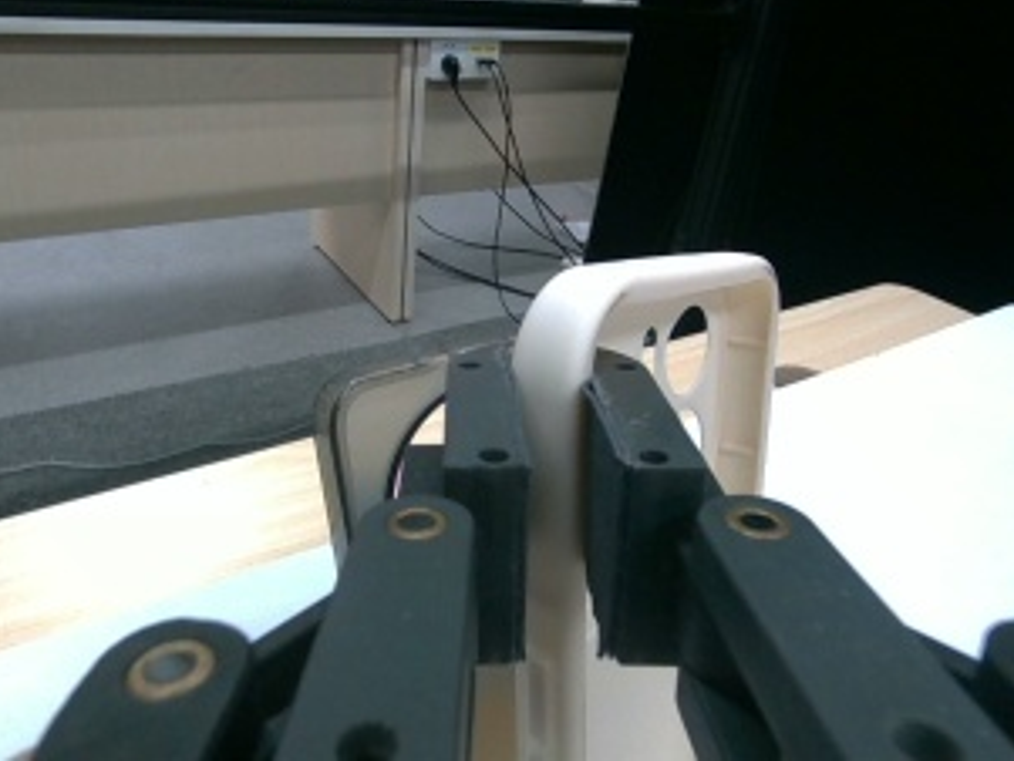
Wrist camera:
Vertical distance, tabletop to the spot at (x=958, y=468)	0.0 centimetres
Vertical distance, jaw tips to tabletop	17.3 centimetres
